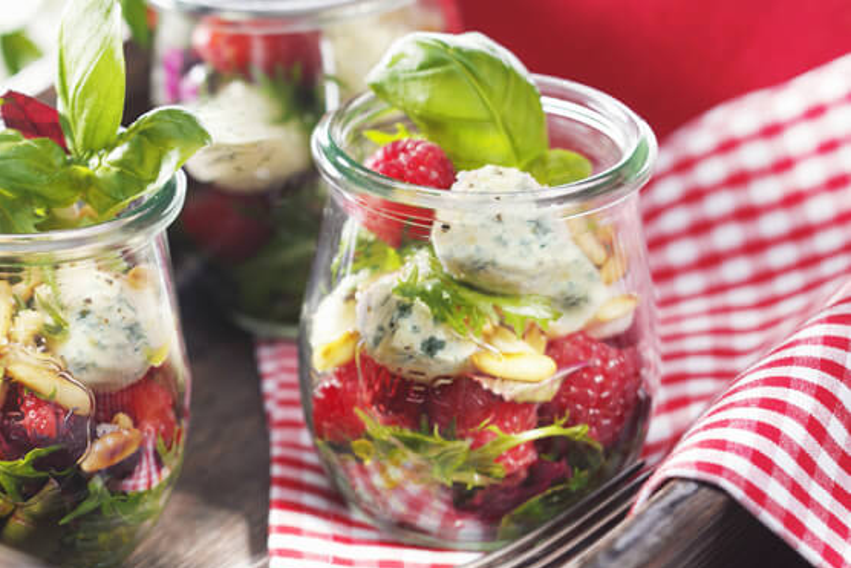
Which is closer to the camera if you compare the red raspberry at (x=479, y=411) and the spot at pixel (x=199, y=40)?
red raspberry at (x=479, y=411)
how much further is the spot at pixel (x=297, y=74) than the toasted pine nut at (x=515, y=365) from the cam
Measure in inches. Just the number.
3.3
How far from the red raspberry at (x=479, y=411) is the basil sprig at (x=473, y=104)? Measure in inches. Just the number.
2.4
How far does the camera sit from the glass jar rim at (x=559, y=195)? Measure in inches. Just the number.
13.6
